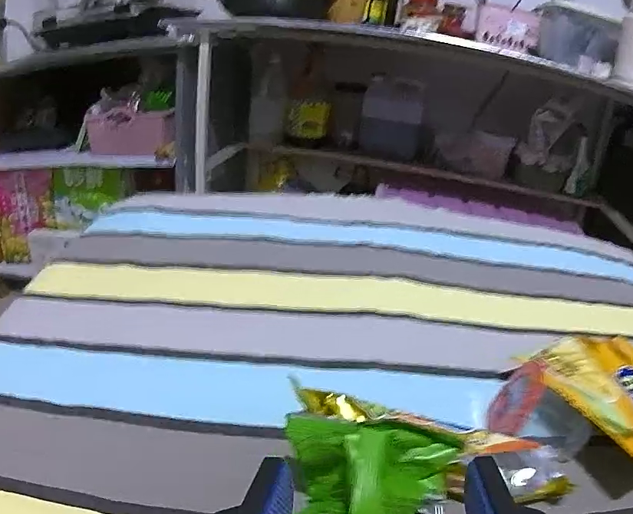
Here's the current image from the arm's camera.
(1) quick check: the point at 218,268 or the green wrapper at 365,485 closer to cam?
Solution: The green wrapper at 365,485.
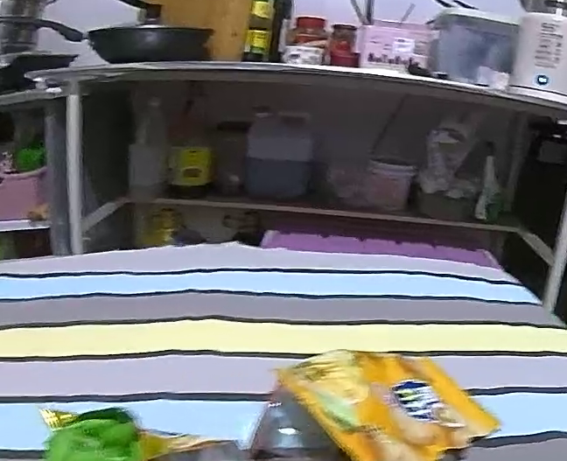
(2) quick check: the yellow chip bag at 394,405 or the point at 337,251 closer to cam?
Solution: The yellow chip bag at 394,405.
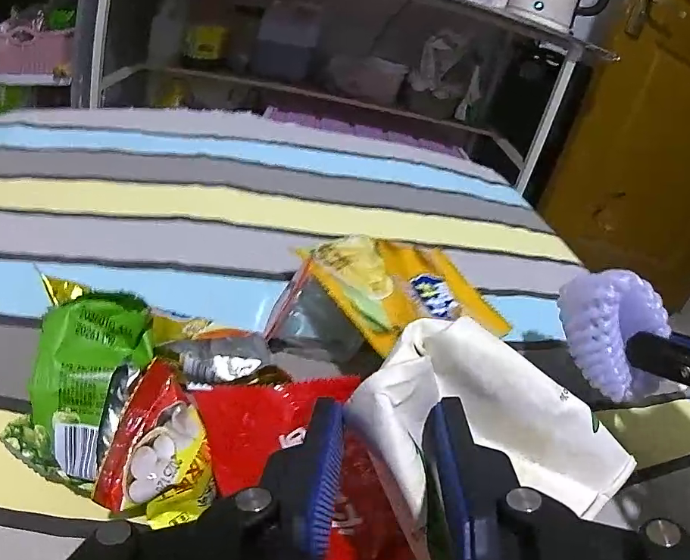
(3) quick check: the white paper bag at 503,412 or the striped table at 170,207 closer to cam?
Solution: The white paper bag.
